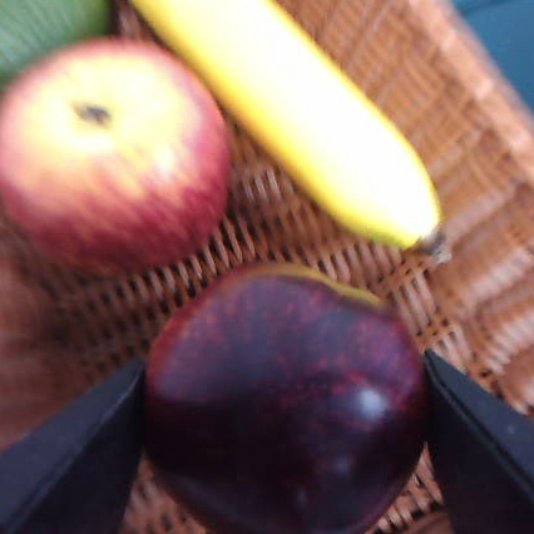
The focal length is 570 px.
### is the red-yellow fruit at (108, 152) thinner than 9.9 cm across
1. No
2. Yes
2

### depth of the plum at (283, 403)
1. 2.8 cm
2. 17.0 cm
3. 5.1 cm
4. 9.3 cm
4

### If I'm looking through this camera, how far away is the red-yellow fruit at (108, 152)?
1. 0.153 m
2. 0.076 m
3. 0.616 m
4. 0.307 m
1

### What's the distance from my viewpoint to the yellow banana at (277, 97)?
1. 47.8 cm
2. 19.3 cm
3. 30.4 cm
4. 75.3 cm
2

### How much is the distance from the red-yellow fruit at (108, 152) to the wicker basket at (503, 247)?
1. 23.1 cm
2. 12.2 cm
2

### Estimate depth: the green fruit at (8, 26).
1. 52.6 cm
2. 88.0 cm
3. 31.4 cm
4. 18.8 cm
4

